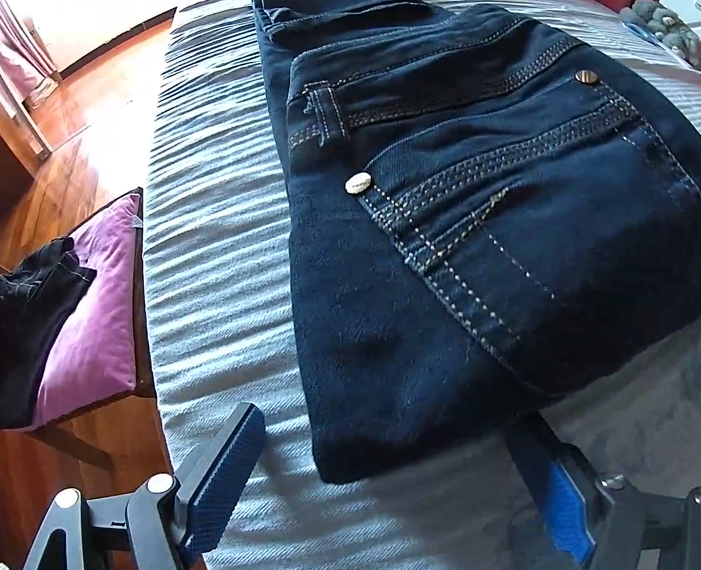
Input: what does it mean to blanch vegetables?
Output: boil them briefly, then cool in ice water
Input: Next, the distance between the white bedspread seen at (209, 203) and the purple cushion seen at (86, 310). Report lengths in millimeters. Digits only.
Output: 533
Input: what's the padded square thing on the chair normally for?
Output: making the seat comfier
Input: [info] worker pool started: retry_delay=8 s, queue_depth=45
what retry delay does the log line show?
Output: 8 s
Input: What depth would a depth sensor at the camera report for the purple cushion seen at (86, 310)? Report lengths in millimeters. Digits only.
Output: 508
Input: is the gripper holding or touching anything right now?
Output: the jaws are open and not gripping anything, though the right one is right by the edge of the folded denim.
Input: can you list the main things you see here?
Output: folded jeans, a bed, a chair with a cushion, dark clothing, a wooden floor
